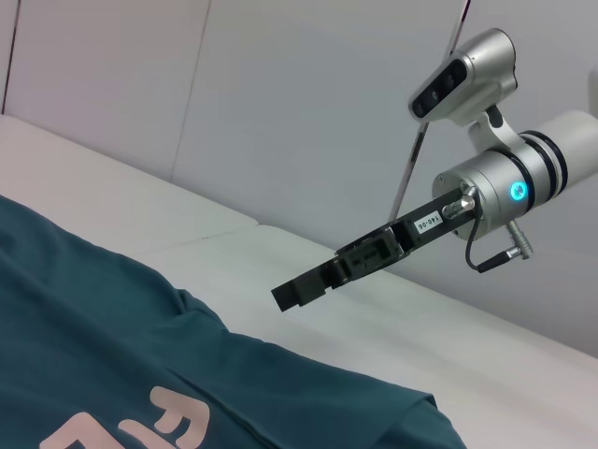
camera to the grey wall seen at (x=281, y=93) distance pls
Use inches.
Roughly 34.4 in.
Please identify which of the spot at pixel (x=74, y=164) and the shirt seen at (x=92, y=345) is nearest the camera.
The shirt seen at (x=92, y=345).
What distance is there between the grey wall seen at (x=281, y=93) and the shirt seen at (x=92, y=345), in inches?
Roughly 22.4 in.
